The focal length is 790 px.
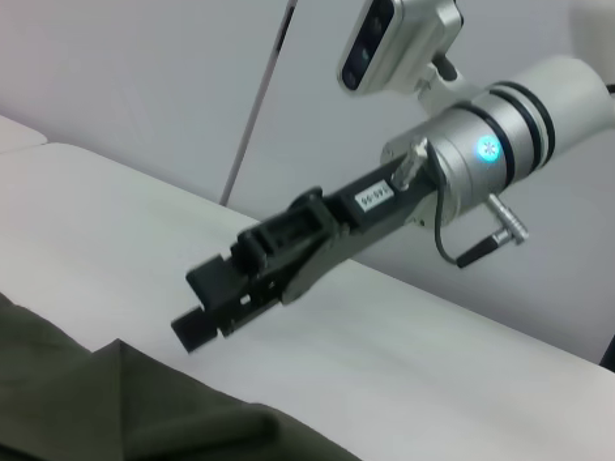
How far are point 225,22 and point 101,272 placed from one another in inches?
12.10

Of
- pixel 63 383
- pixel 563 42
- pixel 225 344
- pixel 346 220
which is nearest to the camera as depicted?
pixel 63 383

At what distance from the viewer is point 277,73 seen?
2.436ft

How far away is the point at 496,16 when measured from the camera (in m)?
0.69

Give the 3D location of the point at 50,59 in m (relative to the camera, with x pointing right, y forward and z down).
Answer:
(-0.259, 0.791, -0.173)

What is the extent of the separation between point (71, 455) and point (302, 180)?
1.512ft

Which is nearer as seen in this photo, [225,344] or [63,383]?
[63,383]

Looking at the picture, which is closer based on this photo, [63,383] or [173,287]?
[63,383]

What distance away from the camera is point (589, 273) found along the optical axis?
741 mm

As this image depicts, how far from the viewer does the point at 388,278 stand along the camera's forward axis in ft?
2.47

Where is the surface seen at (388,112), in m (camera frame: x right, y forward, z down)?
(0.074, 0.730, -0.108)

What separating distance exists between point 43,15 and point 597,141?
53.8 centimetres

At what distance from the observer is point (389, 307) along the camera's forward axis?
680mm

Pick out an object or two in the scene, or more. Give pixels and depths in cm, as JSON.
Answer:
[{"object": "small white label", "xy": [371, 199], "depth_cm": 44.0}]

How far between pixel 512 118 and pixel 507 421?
21.2 cm

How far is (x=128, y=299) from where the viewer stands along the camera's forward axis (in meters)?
0.52

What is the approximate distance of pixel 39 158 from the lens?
28.41 inches

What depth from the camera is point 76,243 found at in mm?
571
